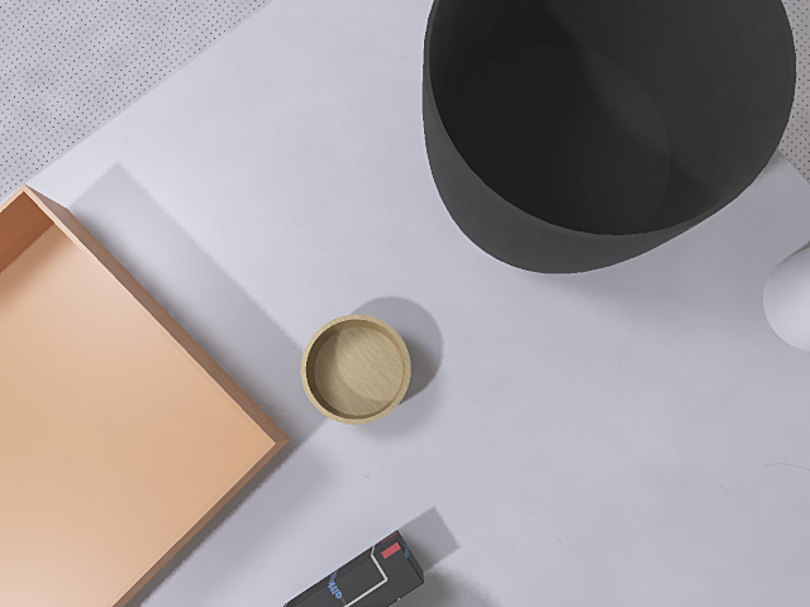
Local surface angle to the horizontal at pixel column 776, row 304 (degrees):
87
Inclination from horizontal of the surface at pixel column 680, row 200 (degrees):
83
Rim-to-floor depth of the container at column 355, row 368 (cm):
2
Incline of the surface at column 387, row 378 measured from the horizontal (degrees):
0
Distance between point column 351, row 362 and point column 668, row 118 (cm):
23
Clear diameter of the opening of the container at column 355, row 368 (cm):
5
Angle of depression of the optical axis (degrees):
82
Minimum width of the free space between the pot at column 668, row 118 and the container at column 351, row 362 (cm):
7
